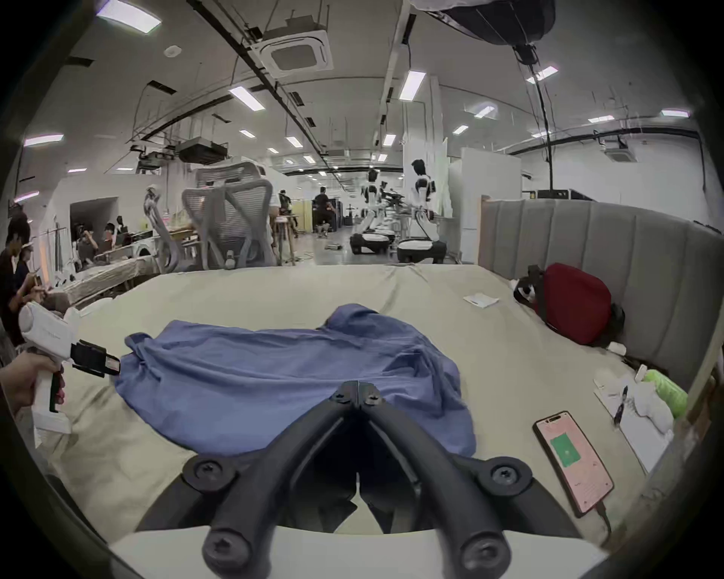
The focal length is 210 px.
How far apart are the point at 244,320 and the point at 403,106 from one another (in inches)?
268.75

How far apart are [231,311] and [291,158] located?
801.9cm

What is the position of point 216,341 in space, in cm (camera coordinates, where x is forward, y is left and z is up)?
(38.2, 31.1, -11.0)

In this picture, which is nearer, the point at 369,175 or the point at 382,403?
the point at 382,403

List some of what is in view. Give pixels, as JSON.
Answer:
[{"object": "grey padded headboard", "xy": [626, 251]}, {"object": "red bag", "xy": [575, 302]}, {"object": "phone", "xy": [572, 459]}]

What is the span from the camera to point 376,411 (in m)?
0.078

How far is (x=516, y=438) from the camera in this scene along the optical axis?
183mm

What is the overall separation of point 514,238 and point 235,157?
7.739 metres

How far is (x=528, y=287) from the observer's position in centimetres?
53.8

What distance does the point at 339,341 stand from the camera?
39.4cm

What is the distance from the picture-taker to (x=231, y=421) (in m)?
0.208

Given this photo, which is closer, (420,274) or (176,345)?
(176,345)

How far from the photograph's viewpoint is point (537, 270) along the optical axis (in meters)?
0.465

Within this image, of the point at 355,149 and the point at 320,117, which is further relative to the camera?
the point at 355,149

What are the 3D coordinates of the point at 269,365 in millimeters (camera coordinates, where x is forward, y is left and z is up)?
(335, 159, -131)

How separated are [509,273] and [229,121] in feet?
27.295

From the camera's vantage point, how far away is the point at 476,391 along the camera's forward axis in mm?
277

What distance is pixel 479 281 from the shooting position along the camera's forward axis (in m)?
0.770
